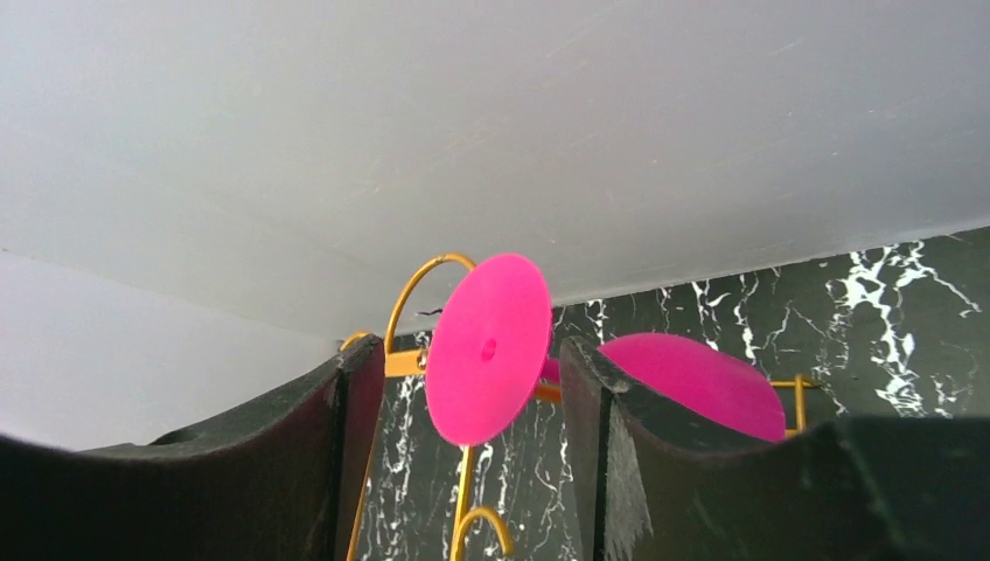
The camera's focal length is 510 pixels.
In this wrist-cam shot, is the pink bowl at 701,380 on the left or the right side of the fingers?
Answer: right
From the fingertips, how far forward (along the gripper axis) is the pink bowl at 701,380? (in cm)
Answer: 3.7
